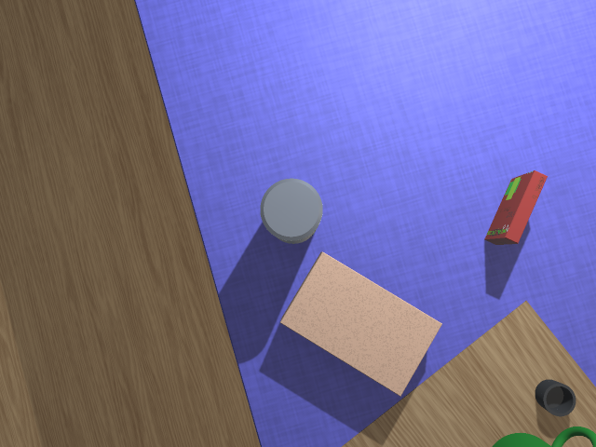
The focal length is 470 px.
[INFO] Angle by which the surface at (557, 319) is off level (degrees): 0
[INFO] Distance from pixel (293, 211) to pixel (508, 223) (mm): 260
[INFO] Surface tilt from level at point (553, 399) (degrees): 0
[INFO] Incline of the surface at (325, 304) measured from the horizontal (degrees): 0
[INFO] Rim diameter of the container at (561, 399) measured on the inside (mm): 32
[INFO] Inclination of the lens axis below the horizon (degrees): 86
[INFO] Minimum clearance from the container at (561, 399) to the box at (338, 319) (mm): 155
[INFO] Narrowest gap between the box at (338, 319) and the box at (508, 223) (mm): 123
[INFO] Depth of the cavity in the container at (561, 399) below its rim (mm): 19
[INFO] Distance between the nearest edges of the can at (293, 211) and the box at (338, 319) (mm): 23
